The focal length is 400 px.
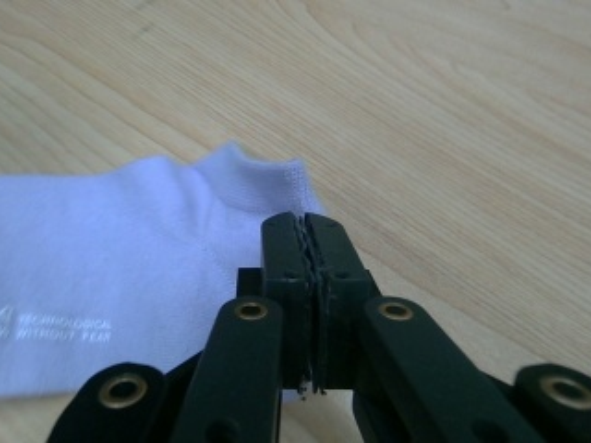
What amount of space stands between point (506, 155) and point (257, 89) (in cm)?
10.7

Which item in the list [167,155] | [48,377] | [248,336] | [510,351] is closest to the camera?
[248,336]

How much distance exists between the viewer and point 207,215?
0.132m

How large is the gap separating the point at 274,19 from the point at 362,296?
18.2 cm

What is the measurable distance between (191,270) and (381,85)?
0.119 metres

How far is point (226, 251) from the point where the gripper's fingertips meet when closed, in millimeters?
22

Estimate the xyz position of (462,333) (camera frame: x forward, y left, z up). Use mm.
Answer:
(125, -50, -34)

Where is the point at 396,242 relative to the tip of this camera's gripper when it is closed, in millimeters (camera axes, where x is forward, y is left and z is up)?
(28, -35, -1)

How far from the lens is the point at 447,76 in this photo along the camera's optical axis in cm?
18.1

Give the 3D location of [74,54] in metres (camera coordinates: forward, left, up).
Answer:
(0.207, 0.119, 0.091)

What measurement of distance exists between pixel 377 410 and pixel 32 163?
0.175 metres

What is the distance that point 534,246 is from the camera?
13.8 centimetres

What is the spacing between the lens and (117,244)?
0.420ft

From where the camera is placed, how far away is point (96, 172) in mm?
164

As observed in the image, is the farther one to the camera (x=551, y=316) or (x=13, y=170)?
(x=13, y=170)

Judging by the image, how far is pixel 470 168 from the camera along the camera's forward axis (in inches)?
6.11

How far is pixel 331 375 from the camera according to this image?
76mm

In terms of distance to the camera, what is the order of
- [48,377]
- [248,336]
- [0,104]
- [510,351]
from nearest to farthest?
[248,336] → [48,377] → [510,351] → [0,104]

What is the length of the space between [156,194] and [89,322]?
0.163ft

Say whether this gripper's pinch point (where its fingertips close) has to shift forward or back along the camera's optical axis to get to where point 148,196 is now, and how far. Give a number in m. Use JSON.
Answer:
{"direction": "forward", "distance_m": 0.027}

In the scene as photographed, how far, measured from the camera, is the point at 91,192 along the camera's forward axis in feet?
0.480

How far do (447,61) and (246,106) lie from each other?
93 mm

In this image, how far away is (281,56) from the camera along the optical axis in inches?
7.66

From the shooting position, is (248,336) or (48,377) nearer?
(248,336)

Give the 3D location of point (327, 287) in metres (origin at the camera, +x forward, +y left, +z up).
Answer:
(0.076, -0.006, -0.012)

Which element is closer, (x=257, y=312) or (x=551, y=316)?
(x=257, y=312)

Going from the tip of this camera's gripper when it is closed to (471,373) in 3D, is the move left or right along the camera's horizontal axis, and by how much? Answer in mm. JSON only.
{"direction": "right", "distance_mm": 24}
